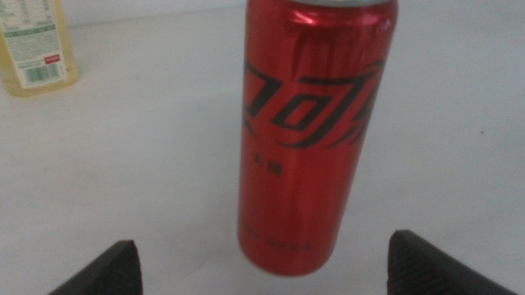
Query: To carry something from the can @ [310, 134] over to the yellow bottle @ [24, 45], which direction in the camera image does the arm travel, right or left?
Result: left
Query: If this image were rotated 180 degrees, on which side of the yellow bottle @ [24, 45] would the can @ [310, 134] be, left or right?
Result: left
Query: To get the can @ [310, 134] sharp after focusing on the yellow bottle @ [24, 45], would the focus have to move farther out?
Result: no
